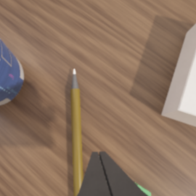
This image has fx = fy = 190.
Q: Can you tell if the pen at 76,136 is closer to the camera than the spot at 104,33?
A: yes
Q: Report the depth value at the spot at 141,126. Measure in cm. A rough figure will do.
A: about 17 cm
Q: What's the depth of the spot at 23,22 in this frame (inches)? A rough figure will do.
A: about 7 in
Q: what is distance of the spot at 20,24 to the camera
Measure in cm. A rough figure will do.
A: about 19 cm
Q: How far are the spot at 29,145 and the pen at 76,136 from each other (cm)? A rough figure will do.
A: about 4 cm
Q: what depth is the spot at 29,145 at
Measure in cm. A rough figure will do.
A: about 16 cm
